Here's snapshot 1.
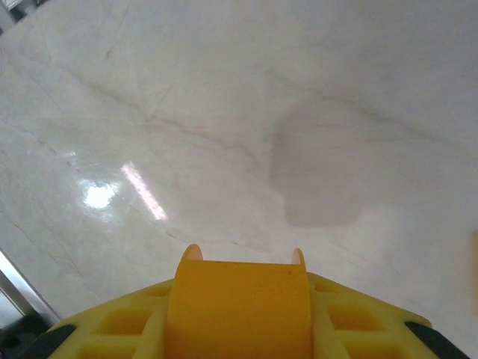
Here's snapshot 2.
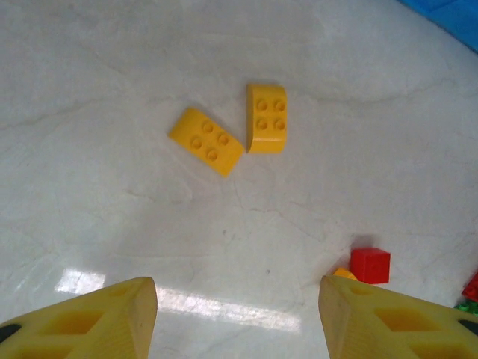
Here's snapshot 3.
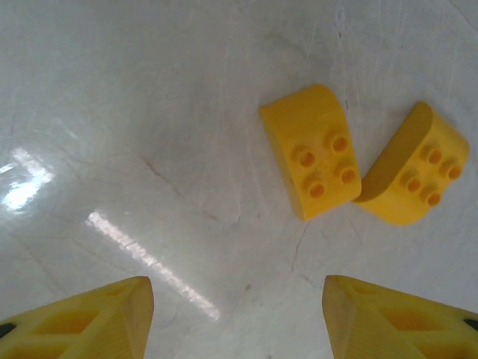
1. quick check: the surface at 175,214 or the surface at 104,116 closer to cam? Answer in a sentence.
The closer one is the surface at 104,116.
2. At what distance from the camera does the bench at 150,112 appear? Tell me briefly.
12.9 centimetres from the camera.
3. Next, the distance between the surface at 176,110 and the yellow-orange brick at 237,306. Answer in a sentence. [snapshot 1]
My estimate is 12.9 centimetres.
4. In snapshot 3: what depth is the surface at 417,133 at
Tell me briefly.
Looks like 14.5 centimetres.
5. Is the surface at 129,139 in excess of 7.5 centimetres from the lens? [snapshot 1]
Yes.
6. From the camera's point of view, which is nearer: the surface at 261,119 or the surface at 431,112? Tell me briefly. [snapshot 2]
the surface at 261,119
